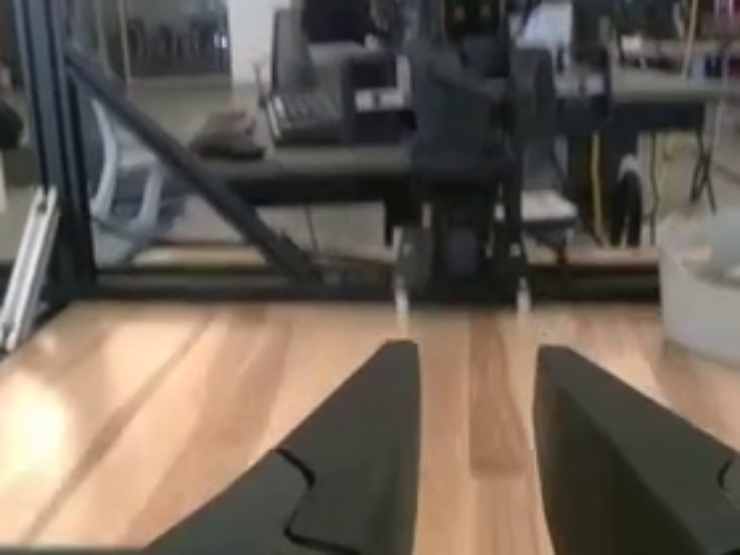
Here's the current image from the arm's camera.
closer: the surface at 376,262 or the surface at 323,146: the surface at 376,262
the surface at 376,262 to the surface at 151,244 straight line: 26 centimeters
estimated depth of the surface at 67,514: 47 centimeters
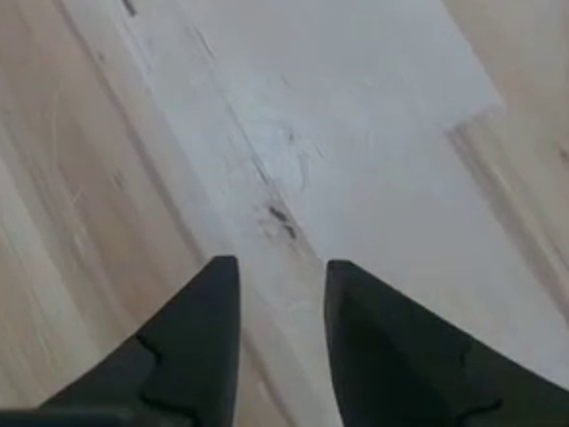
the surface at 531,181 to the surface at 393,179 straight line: 4 centimeters
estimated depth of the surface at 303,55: 18 centimeters
